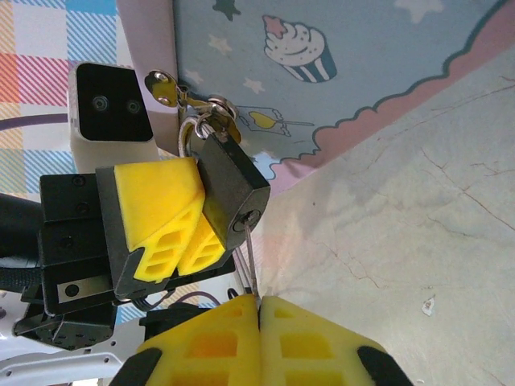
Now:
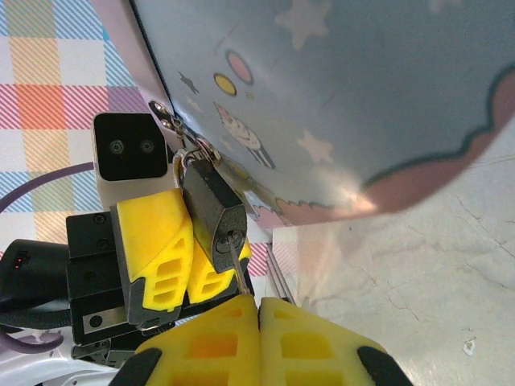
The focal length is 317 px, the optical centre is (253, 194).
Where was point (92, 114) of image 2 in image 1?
[50, 87]
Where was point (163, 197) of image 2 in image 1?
moved
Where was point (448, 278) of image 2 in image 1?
[410, 237]
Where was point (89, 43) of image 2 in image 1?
[50, 11]
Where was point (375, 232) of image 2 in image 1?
[338, 203]
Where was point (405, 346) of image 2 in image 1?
[364, 317]
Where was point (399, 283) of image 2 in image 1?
[360, 252]
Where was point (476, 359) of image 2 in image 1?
[434, 318]
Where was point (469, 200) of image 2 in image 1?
[434, 150]
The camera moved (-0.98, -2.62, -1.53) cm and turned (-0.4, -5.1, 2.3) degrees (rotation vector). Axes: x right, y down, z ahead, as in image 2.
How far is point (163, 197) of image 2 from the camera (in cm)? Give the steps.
Match in image 1: it moved, so can't triangulate
Depth by eye ≈ 12.3 cm
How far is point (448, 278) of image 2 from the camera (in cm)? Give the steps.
Match in image 1: (410, 237)
Lens distortion: small
Corrected for the turn = (410, 237) rotated by (0.4, 5.1, -2.3) degrees = (448, 230)
Disparity in y = 230 - 278 = -48 px
Pixels from centre = 230 - 194 = 36 px
Depth = (focal length × move down - pixels from centre × move ahead) / disparity = (317 × (-2.62) - 36 × (-1.53)) / (-48) = (-830.54 - (-55.08)) / (-48) = -775.46 / (-48) = 16.2 cm
